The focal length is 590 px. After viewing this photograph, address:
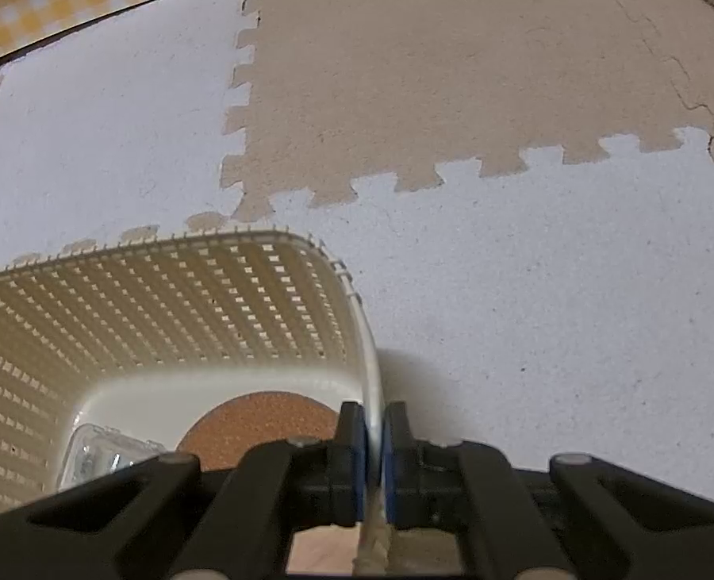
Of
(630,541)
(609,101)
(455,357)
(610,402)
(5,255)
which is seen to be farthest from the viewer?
(5,255)

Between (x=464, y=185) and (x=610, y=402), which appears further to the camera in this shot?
(x=464, y=185)

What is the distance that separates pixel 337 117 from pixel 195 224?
11.0 cm

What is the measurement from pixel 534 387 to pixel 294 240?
0.134 m

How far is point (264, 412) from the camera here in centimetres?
25.7

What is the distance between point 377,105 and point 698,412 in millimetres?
254

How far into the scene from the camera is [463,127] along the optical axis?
1.089 ft

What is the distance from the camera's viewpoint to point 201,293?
0.207 m

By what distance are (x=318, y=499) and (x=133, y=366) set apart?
0.205 m

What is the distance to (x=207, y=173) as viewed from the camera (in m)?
0.357

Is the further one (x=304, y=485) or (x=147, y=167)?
(x=147, y=167)

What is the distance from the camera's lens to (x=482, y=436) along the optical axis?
0.243 metres

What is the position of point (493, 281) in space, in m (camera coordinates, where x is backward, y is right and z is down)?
(-0.279, 0.066, -0.004)

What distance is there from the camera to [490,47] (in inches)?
14.32

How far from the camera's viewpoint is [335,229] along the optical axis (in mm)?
314

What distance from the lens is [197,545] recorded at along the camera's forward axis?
0.218 feet

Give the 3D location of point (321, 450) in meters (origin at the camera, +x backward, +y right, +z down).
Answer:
(-0.104, -0.006, 0.029)

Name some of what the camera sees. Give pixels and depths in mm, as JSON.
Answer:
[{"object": "cork coaster", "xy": [257, 422], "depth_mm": 255}, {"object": "cream slotted basket", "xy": [143, 321], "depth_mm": 226}]
